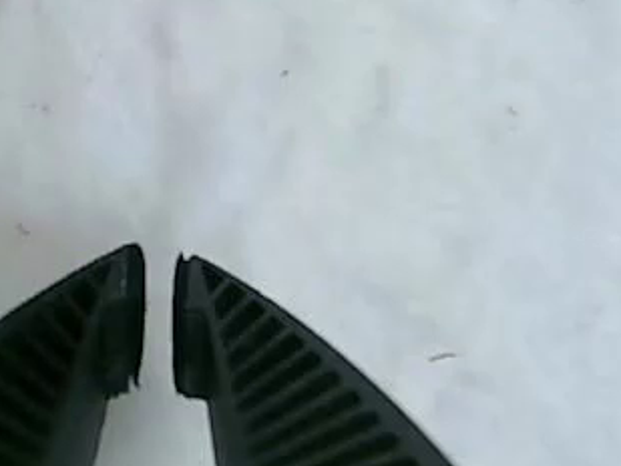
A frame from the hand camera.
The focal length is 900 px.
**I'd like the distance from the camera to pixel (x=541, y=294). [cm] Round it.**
16

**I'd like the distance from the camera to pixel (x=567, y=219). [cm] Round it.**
16

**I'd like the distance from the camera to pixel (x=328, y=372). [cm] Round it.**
11

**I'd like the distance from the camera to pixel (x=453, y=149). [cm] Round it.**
16

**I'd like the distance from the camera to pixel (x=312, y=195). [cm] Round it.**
15

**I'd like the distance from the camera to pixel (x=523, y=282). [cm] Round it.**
16

